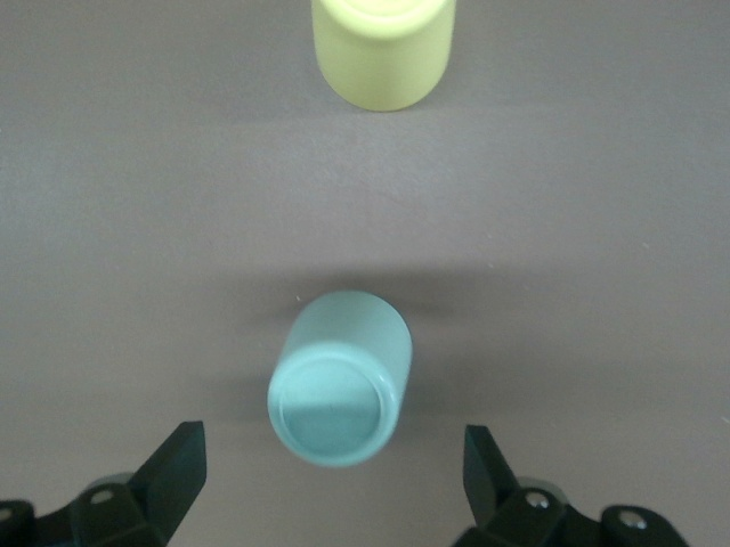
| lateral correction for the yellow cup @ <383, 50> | Right 1.8 centimeters. |
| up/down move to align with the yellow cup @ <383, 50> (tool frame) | Up 14.9 centimeters. |
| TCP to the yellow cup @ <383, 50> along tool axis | 3.4 centimeters. |
